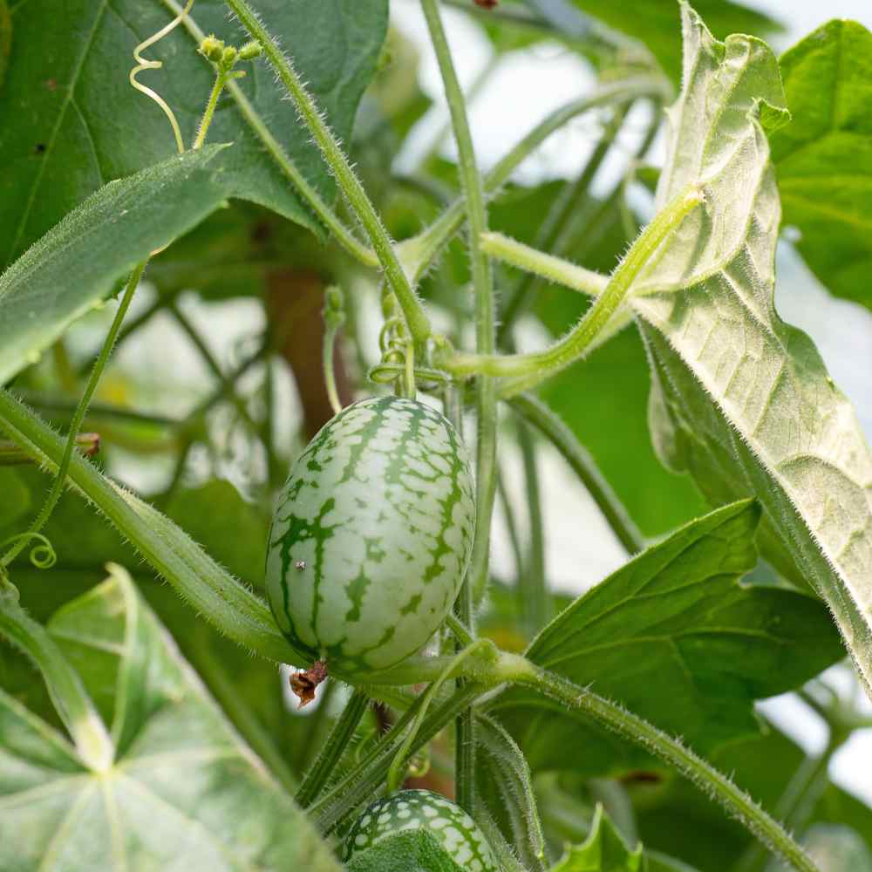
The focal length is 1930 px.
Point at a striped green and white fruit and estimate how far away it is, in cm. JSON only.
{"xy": [371, 535], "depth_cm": 17.6}
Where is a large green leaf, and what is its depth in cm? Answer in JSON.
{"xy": [675, 646], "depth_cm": 21.8}
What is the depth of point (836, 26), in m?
0.221
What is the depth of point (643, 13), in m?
0.306
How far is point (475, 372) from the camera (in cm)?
21.4
